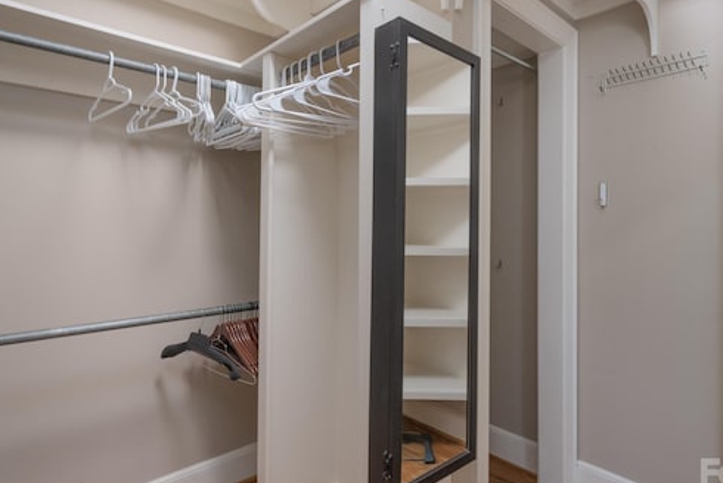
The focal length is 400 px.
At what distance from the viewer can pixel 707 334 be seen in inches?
63.4

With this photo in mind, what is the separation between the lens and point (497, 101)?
2.41 m

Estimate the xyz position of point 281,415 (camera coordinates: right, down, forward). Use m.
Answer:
(-0.31, 0.69, 1.63)

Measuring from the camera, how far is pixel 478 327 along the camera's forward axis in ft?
4.56

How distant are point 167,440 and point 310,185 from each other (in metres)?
1.36

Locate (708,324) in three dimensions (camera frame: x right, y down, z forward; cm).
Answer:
(144, 34, 161)

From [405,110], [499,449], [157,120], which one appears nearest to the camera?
[405,110]

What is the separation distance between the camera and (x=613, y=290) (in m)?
1.88

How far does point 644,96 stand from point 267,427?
2.16 meters

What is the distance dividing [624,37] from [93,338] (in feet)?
8.93

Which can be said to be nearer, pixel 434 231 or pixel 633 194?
pixel 434 231

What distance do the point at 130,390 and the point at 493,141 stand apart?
2.33 m

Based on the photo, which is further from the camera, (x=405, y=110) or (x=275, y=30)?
(x=275, y=30)

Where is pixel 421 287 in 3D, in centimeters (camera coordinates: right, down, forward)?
(18, 13, 119)

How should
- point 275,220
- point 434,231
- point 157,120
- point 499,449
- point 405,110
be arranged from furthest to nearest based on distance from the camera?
point 499,449
point 157,120
point 275,220
point 434,231
point 405,110

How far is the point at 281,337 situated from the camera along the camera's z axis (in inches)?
63.8

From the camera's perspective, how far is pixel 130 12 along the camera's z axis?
1.69 m

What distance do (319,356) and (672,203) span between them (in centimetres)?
168

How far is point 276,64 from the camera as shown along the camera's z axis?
1.55 m

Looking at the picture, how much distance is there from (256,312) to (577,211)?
5.63 feet

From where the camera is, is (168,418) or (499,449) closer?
(168,418)

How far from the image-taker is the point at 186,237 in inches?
76.9

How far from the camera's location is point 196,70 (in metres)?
1.74
